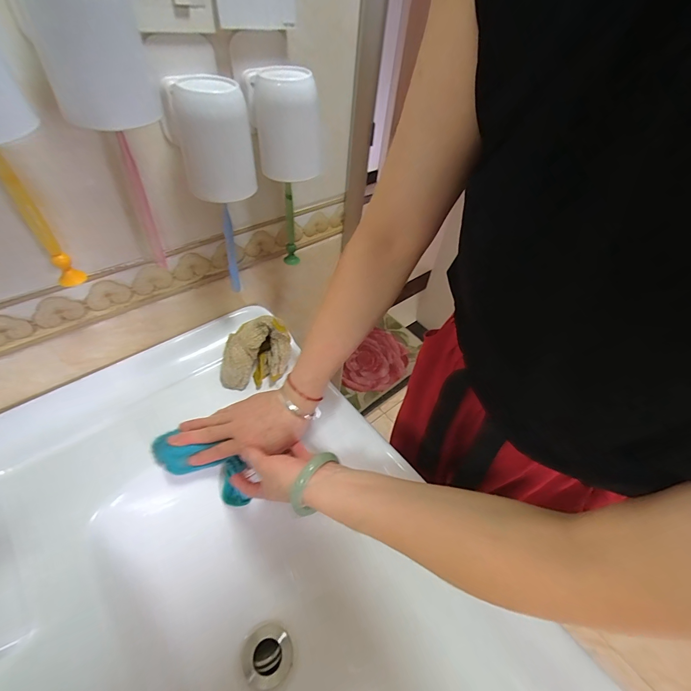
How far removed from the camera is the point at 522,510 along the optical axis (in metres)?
0.264

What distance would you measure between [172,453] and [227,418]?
0.078 m

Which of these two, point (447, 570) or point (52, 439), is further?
point (52, 439)

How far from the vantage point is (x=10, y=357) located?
0.410 metres

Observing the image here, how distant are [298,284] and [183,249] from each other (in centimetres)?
22.2

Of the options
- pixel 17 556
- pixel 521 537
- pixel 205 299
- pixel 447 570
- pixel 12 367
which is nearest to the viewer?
pixel 521 537

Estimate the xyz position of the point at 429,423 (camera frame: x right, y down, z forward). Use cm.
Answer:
(11.9, 11.0, 49.1)

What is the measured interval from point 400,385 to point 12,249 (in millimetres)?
1290

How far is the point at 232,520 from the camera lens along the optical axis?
47.7 cm

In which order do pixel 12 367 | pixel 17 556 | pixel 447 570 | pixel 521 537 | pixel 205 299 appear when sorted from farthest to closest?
1. pixel 205 299
2. pixel 12 367
3. pixel 17 556
4. pixel 447 570
5. pixel 521 537

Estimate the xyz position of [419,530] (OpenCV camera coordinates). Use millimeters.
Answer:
(58, 146, 274)

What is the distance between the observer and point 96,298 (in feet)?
1.408

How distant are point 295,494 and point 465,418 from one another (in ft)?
0.798

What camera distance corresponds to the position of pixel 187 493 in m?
0.463

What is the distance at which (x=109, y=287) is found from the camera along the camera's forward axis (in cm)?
43.1

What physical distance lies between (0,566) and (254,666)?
29.4 centimetres

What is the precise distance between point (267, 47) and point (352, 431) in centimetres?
47.2

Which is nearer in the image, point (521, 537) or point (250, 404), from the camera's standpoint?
point (521, 537)

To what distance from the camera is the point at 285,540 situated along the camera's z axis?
0.484 meters

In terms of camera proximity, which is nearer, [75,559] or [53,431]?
[75,559]

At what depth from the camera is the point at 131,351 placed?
1.665 feet

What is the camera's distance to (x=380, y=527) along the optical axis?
0.959 ft

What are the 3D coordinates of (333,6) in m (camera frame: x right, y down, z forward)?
(-0.014, -0.387, 0.398)
